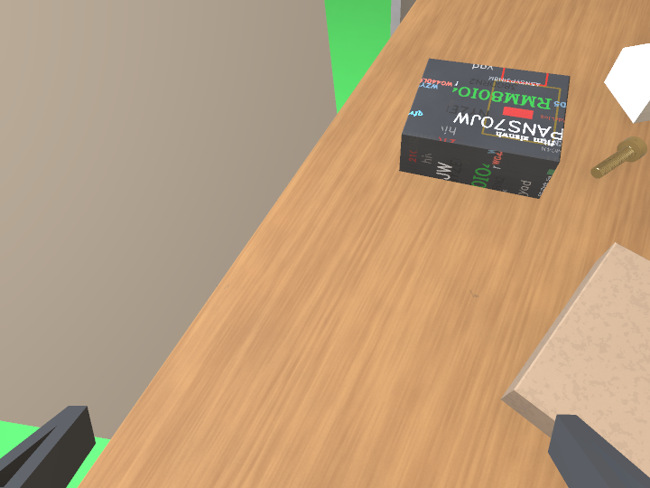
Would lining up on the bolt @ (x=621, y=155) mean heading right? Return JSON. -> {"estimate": true}
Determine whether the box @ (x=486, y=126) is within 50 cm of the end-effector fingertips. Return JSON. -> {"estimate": true}
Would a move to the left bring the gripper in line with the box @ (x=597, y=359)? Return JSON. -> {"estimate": false}
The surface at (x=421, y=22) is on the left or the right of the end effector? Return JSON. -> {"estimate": "right"}
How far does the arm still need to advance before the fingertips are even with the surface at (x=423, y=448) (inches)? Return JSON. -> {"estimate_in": 3.5}
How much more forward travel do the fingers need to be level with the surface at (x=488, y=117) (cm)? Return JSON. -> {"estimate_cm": 20.0}
